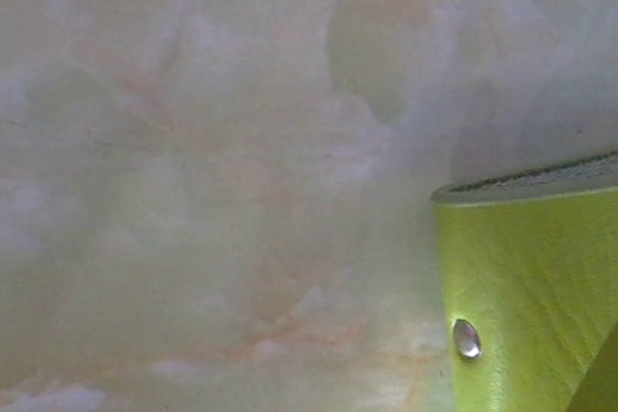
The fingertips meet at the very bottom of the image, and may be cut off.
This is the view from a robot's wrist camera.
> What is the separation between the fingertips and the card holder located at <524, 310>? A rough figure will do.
4 centimeters
